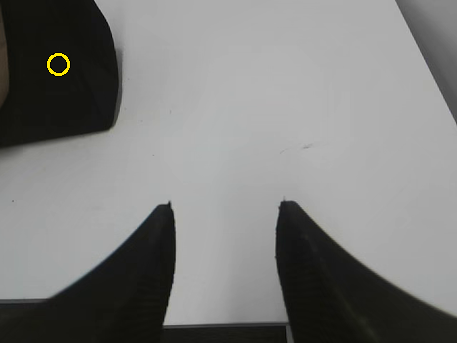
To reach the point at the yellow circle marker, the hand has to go left.
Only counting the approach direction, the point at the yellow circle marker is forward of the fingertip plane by 26 centimetres.
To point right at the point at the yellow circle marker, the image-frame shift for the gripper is up.
